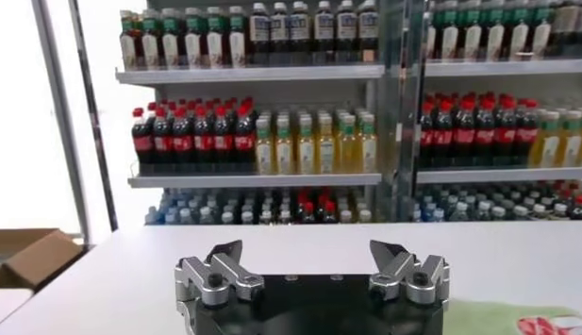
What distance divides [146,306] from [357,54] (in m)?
0.953

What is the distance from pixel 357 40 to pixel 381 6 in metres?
0.130

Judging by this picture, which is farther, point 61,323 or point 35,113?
point 35,113

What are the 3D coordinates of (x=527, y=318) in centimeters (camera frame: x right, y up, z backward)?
(26.2, -16.7, -34.1)

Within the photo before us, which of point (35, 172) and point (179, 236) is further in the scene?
point (35, 172)

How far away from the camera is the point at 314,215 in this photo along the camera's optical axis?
1.174m

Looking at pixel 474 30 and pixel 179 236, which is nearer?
pixel 179 236

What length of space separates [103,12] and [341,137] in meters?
1.391

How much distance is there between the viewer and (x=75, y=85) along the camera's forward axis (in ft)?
5.513

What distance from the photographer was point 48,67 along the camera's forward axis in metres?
1.628

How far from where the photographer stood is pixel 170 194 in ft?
4.440

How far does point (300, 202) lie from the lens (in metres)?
1.181

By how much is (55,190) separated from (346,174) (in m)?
1.794

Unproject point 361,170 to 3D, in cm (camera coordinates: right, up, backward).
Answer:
(24.9, -1.0, -109.8)

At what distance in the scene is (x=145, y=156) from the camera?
1094 millimetres

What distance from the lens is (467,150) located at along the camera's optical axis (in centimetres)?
108.5

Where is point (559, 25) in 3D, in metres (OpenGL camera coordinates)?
(0.872, 0.458, -1.014)

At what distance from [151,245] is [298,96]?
0.989 metres

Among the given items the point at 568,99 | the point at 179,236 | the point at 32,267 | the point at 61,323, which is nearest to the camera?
the point at 61,323

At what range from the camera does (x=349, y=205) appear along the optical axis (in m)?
1.268

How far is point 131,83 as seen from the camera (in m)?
1.055

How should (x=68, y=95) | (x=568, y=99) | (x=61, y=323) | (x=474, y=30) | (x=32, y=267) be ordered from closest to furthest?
(x=61, y=323), (x=474, y=30), (x=568, y=99), (x=32, y=267), (x=68, y=95)

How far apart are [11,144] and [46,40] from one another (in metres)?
0.661
